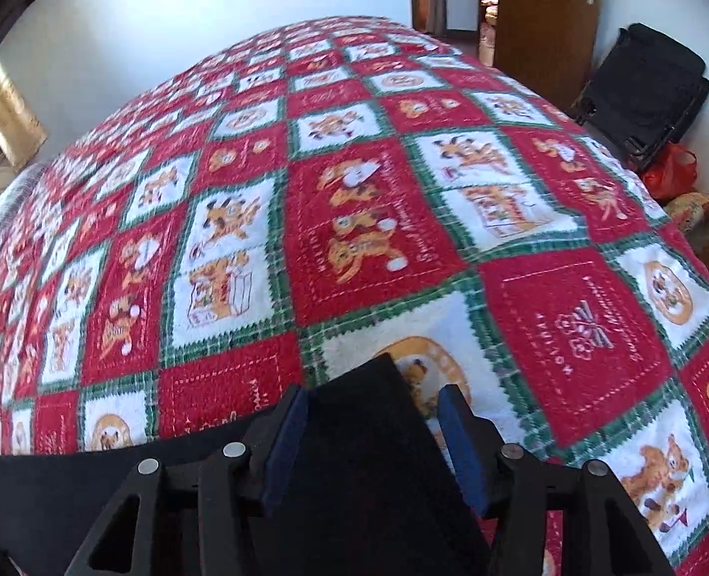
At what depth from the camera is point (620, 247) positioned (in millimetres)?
146

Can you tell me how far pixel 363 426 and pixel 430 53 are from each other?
521 mm

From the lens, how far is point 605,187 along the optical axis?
0.18m

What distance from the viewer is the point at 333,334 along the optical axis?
5.76 inches

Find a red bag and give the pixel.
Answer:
(671,172)

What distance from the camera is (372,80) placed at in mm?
312

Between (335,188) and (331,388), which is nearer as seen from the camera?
(331,388)

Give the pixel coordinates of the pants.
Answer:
(367, 491)

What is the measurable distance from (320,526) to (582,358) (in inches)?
5.50

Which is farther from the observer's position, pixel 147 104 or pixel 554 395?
pixel 147 104

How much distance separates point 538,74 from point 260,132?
90.00 inches

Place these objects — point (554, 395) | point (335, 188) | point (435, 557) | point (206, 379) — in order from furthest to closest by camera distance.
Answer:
point (335, 188) > point (206, 379) > point (554, 395) > point (435, 557)

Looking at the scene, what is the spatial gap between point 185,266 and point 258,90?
310 millimetres

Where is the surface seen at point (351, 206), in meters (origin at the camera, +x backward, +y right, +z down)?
(-0.192, -0.002, -0.052)

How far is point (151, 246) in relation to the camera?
0.21 meters

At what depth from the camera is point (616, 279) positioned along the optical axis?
13.3 cm

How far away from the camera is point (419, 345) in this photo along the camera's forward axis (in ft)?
0.44

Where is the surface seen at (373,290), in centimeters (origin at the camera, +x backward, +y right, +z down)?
(-15.6, 1.0, 0.1)

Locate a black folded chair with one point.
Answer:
(651, 92)

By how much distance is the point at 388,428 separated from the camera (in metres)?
0.12
